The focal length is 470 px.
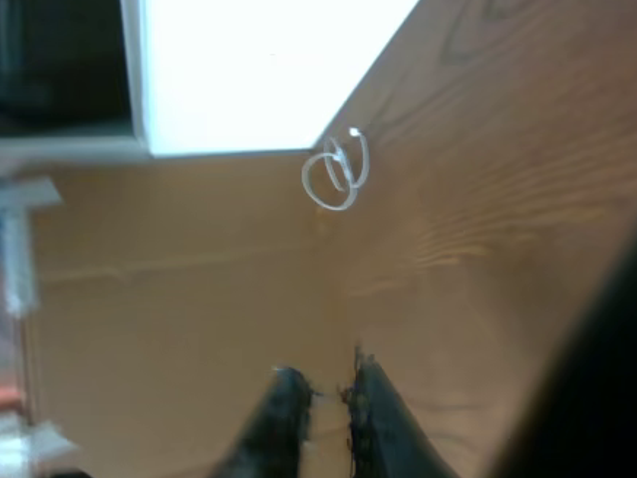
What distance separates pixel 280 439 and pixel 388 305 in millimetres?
763

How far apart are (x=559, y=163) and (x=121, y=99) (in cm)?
77.9

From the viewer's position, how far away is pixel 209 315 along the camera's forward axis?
932mm

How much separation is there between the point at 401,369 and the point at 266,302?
31.9 centimetres

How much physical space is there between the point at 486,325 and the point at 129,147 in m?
0.75

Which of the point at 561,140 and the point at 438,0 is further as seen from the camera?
the point at 438,0

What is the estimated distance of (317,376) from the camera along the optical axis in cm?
98.2

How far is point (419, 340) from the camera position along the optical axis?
0.73 metres

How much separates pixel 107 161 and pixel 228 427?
0.57m

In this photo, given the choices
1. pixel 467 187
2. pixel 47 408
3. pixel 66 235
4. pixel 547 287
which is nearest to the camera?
pixel 547 287

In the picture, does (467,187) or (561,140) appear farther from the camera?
(467,187)

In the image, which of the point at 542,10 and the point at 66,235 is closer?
the point at 542,10

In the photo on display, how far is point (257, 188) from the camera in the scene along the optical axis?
1025 millimetres

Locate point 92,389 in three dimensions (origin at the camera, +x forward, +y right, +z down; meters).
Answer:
(0.840, -0.401, 0.268)

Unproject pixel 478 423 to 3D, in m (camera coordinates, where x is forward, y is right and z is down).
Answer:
(0.611, 0.207, 0.238)

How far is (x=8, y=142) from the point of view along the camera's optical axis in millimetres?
862

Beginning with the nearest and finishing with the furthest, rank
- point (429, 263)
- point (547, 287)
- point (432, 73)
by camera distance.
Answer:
point (547, 287)
point (432, 73)
point (429, 263)

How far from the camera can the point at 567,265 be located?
0.45 meters

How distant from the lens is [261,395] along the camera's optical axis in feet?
3.06

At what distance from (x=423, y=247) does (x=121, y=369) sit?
58.4 centimetres

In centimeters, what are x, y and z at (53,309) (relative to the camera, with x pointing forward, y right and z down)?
(84.8, -47.7, 12.7)

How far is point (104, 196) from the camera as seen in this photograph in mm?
922

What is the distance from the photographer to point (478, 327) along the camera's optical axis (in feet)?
1.93
